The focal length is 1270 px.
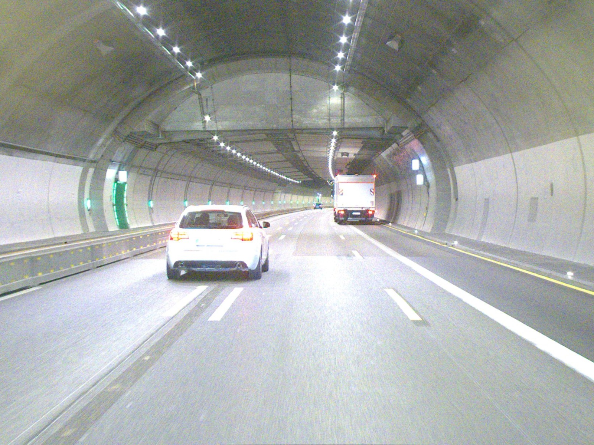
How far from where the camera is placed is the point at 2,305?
18.0 m

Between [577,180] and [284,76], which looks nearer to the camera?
[577,180]

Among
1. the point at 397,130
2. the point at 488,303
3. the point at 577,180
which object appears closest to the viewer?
the point at 488,303

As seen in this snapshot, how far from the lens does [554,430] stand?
28.1ft

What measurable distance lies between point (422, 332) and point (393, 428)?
20.9ft

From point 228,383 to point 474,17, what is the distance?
76.4 feet

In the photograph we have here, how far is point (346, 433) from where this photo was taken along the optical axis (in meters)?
8.36

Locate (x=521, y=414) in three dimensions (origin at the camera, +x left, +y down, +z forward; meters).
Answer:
(-1.63, 1.38, 9.20)

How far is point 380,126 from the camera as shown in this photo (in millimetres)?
66044

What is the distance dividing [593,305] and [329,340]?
21.1 feet

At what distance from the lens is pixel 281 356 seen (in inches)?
491

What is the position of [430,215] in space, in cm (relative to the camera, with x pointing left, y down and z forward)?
(-731, -38, 6978)

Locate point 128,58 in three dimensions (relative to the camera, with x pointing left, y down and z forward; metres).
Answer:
(6.11, -5.93, 46.18)

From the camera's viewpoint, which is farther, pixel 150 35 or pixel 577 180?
pixel 150 35

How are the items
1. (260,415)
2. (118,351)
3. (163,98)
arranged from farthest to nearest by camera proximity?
(163,98)
(118,351)
(260,415)

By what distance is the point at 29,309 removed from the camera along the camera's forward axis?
17.4m

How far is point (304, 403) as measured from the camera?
9.58 meters

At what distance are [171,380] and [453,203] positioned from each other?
4970 cm

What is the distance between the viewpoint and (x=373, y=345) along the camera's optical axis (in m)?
13.5

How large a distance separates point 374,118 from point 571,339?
169 ft

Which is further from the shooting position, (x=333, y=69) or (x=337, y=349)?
(x=333, y=69)

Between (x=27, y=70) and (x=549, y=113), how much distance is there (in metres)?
15.1

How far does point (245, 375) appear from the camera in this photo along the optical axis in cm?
1106
